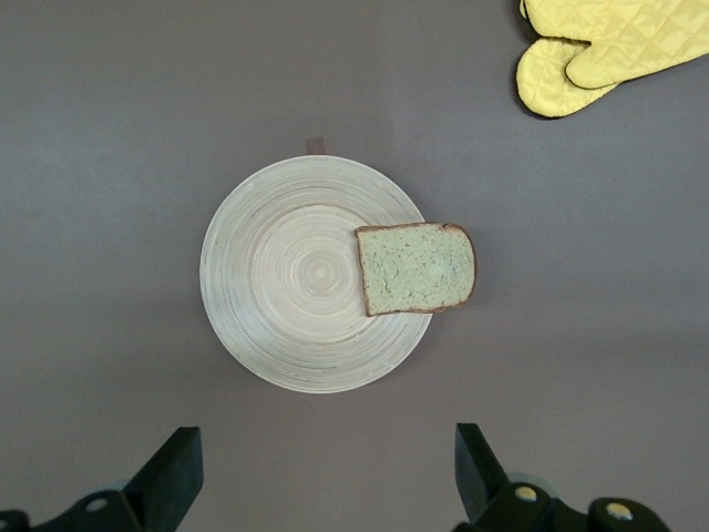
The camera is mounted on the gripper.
If this image were split down the middle into two tiles, which tile would lack the yellow oven mitt located at (x=604, y=50), right or left?
left
If the bread located at (x=419, y=269) is going to bump into the yellow oven mitt located at (x=604, y=50) by moving sideways, it has to move which way in the picture, right or left?
right
If your eyes travel up the frame, which of the bread located at (x=419, y=269) or the yellow oven mitt located at (x=604, y=50) is the final one they meet?
the yellow oven mitt
